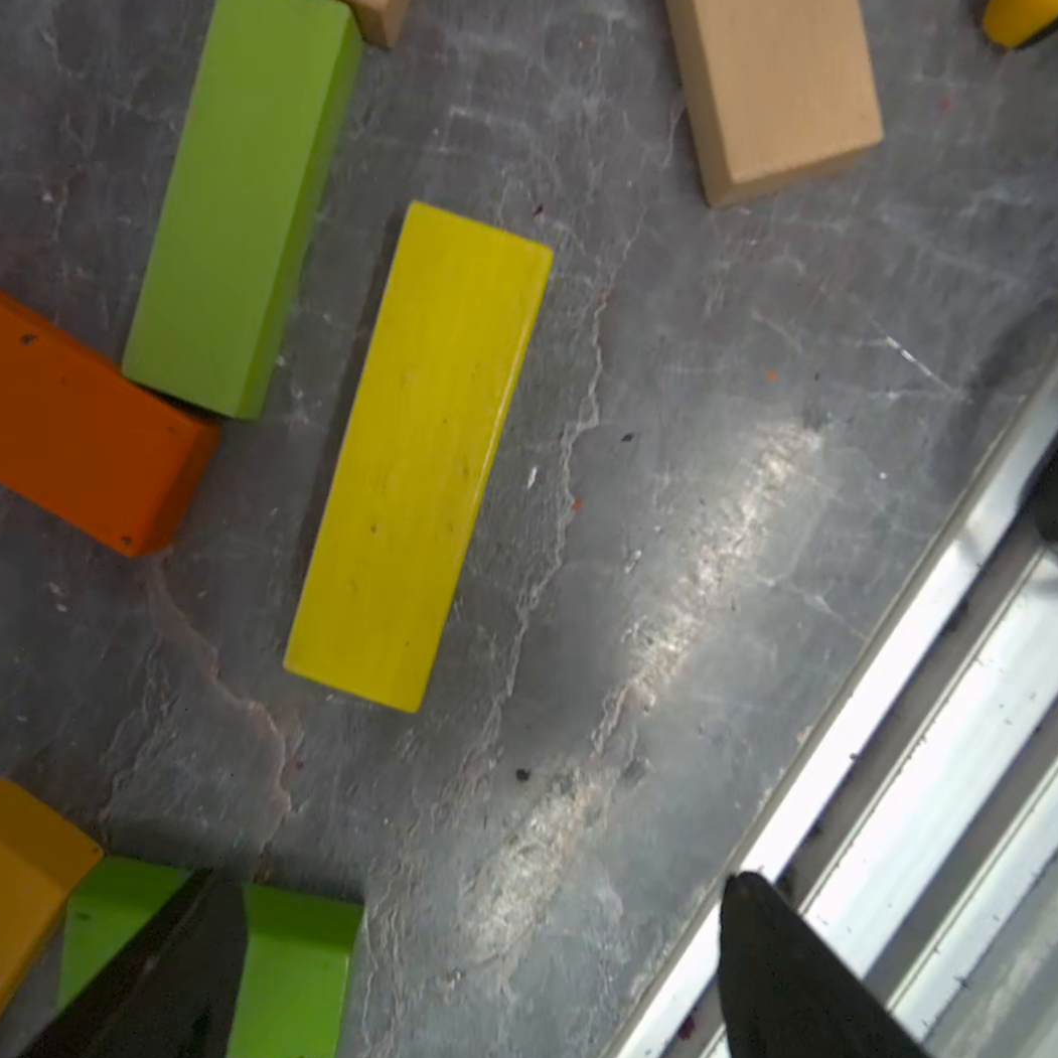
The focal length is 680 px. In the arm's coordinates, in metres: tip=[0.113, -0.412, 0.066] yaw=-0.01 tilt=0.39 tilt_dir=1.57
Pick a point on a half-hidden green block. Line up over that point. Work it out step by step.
Half-hidden green block: pixel (296, 980)
Where the gripper would land: (475, 754)
Error right in the image: about -0.037 m
Error up in the image: about -0.039 m
Image right, in the arm's axes = (cos(yaw), sin(yaw)) = (cos(-0.01), sin(-0.01)) = (1.000, -0.010)
Image up, in the arm's axes = (-sin(yaw), cos(yaw)) = (0.010, 1.000)
Move = error right * image right + error up * image up = -0.037 * (1.000, -0.010) + (-0.039) * (0.010, 1.000) = (-0.037, -0.039) m
Target = tip + move = (0.113, -0.412) + (-0.037, -0.039) = (0.076, -0.451) m
Distance to move = sqrt((-0.037)^2 + (-0.039)^2) = 0.054 m
Lined up before moving (within 0.02 m)? 0.054 >= 0.02, so no
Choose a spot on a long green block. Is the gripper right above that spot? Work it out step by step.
Long green block: pixel (242, 190)
Where the gripper would land: (475, 754)
Error right in the image: about -0.043 m
Error up in the image: about 0.108 m
Image right, in the arm's axes = (cos(yaw), sin(yaw)) = (cos(-0.01), sin(-0.01)) = (1.000, -0.010)
Image up, in the arm's axes = (-sin(yaw), cos(yaw)) = (0.010, 1.000)
Move = error right * image right + error up * image up = -0.043 * (1.000, -0.010) + 0.108 * (0.010, 1.000) = (-0.042, 0.108) m
Target = tip + move = (0.113, -0.412) + (-0.042, 0.108) = (0.071, -0.304) m
Distance to move = sqrt((-0.042)^2 + 0.108^2) = 0.116 m
Lined up (within 0.02 m)? 0.116 >= 0.02, so no
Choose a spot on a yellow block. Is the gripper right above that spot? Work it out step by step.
Yellow block: pixel (421, 455)
Where the gripper would land: (475, 754)
Error right in the image: about -0.010 m
Error up in the image: about 0.061 m
Image right, in the arm's axes = (cos(yaw), sin(yaw)) = (cos(-0.01), sin(-0.01)) = (1.000, -0.010)
Image up, in the arm's axes = (-sin(yaw), cos(yaw)) = (0.010, 1.000)
Move = error right * image right + error up * image up = -0.010 * (1.000, -0.010) + 0.061 * (0.010, 1.000) = (-0.009, 0.061) m
Target = tip + move = (0.113, -0.412) + (-0.009, 0.061) = (0.104, -0.351) m
Distance to move = sqrt((-0.009)^2 + 0.061^2) = 0.062 m
Lined up (within 0.02 m)? 0.062 >= 0.02, so no
